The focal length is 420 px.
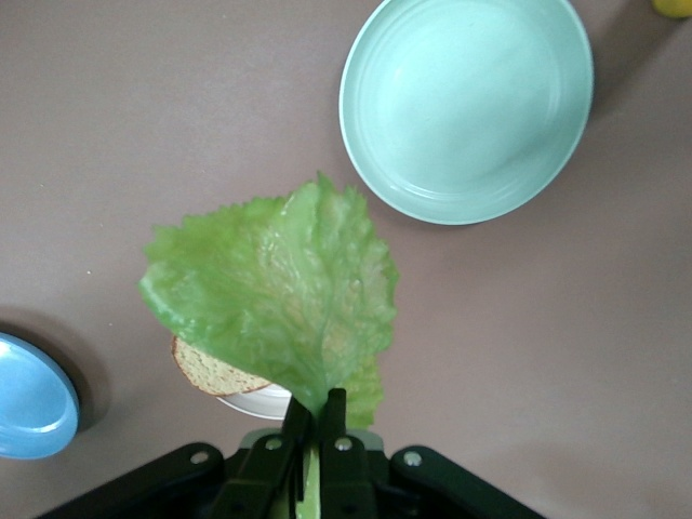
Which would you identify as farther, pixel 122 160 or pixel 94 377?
pixel 94 377

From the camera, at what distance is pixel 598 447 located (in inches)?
19.75

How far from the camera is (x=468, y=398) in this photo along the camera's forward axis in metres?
0.486

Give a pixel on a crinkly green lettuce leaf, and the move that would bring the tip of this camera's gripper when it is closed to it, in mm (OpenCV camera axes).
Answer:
(270, 292), offset (-15, -49, -24)

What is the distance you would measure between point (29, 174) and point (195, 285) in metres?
0.400

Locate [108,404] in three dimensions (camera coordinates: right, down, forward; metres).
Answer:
(-0.307, 0.184, 0.531)

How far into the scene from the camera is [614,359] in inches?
17.73

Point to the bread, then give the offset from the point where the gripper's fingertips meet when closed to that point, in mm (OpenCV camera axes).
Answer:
(217, 374), offset (-130, 62, 286)

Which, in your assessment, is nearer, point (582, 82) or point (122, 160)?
point (582, 82)

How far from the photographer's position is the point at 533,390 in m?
0.475

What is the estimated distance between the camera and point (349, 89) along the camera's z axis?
34.0cm

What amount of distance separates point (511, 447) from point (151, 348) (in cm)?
45.1

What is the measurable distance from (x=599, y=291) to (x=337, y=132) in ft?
0.998

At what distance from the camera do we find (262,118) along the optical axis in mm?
374

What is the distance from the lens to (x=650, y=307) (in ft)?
1.387

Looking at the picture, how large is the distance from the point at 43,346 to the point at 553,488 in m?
0.660

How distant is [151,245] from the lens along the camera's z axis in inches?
5.65

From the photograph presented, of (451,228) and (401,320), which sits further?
(401,320)

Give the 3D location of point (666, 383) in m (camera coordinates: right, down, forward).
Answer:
(0.351, 0.135, 0.458)
